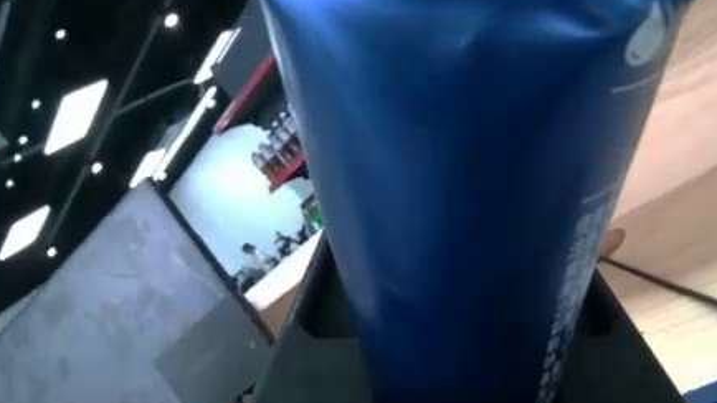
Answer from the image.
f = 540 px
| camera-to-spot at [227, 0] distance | 15 ft |
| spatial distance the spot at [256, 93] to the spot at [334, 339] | 8 ft |
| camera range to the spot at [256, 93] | 8 ft |
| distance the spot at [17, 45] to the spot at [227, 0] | 5 ft |
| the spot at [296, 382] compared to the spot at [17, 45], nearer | The spot at [296, 382] |
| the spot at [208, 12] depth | 15 ft |
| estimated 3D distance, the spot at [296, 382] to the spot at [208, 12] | 16 ft |
